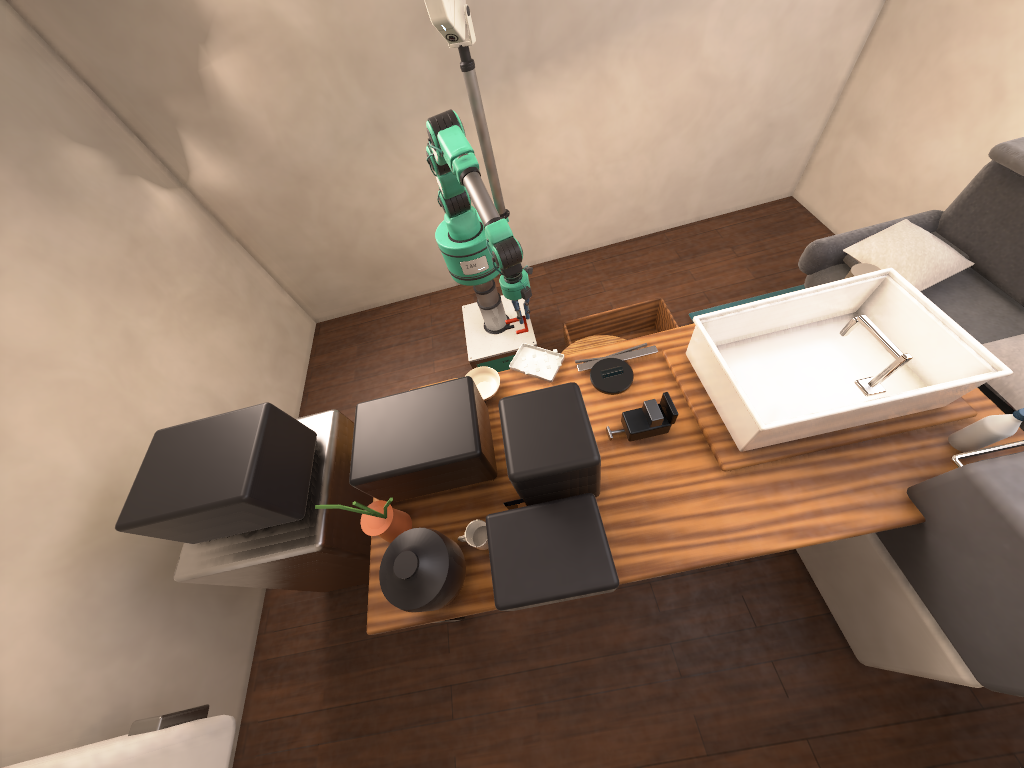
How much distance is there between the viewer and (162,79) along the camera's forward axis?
193.2 cm

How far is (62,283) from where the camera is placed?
159.2 centimetres

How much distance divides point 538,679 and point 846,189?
3.838 meters

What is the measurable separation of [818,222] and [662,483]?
3.069 meters

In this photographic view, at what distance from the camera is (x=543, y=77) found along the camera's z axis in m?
2.195

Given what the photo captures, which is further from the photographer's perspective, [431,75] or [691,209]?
[691,209]

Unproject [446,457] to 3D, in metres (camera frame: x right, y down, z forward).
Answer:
(-0.222, 0.249, 1.220)

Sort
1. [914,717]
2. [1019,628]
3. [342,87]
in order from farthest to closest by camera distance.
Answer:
[342,87] > [914,717] > [1019,628]

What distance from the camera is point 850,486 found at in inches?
47.10

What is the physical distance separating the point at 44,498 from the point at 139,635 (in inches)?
27.49

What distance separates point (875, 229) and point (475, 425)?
2485mm

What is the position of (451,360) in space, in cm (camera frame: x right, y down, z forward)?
(-48.9, -19.0, 291.5)

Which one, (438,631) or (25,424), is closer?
(25,424)

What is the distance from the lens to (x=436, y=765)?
1.658 meters

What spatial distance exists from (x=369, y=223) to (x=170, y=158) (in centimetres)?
116.0

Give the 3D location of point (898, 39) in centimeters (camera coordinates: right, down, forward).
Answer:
(230.1, -205.1, 214.4)

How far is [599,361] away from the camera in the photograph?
1.612 m

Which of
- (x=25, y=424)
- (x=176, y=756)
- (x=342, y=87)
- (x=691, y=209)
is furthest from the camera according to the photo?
(x=691, y=209)

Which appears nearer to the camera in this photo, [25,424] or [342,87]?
[25,424]

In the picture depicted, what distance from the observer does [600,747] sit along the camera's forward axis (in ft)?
5.212

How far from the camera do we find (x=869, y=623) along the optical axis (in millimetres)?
1447

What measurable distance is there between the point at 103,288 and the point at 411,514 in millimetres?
1889

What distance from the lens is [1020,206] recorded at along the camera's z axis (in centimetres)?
164.6
